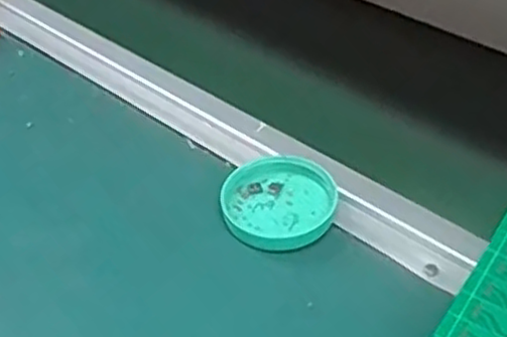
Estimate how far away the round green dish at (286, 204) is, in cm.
42.5
